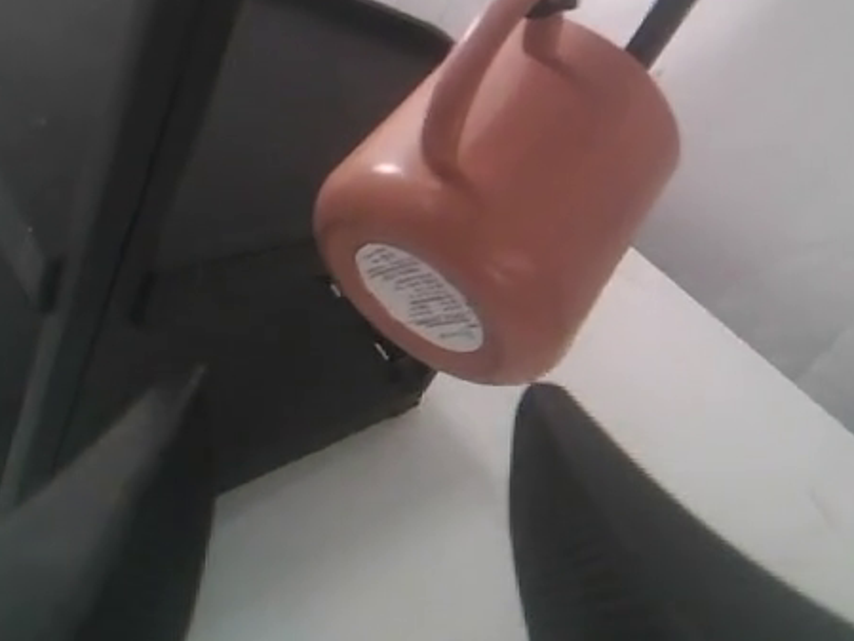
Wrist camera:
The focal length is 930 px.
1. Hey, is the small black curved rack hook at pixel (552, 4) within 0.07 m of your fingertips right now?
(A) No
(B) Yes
A
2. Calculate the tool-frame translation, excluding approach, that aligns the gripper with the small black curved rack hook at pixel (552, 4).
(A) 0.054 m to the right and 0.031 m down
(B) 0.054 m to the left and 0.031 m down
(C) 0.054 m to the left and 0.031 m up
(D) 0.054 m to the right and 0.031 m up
D
